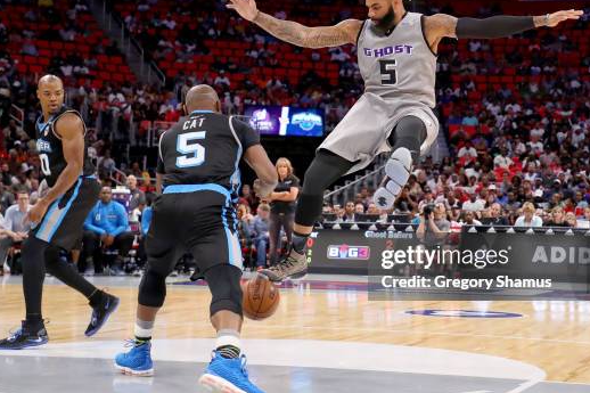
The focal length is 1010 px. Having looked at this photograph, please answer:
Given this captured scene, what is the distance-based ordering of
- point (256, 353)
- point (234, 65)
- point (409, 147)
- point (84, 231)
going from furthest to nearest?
point (234, 65), point (84, 231), point (256, 353), point (409, 147)

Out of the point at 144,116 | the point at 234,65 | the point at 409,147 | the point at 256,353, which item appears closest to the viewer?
the point at 409,147

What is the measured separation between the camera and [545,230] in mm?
14624

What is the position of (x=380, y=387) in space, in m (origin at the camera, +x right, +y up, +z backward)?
(0.49, -1.08, -5.69)

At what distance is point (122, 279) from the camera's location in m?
15.2

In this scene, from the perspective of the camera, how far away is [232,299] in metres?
5.42

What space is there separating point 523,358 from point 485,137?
1901 centimetres

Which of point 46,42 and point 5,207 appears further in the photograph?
point 46,42

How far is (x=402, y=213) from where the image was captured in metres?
16.2

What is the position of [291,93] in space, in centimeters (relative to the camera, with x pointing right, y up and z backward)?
(-11, 288, -2825)

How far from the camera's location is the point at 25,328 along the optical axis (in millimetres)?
7289

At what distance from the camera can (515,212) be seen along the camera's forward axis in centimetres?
1619

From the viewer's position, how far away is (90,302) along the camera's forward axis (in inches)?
303

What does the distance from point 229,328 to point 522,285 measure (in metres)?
9.78

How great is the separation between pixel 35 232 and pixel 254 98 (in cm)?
1966

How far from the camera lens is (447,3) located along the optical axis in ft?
114

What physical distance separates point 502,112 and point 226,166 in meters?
23.1

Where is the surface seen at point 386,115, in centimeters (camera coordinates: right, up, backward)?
(56, 49, -614)

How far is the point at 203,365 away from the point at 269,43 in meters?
25.0

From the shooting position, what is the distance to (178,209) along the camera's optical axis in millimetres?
5558

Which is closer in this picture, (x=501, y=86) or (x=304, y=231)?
(x=304, y=231)

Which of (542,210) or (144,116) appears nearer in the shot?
(542,210)

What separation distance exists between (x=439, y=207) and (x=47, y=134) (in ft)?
29.8
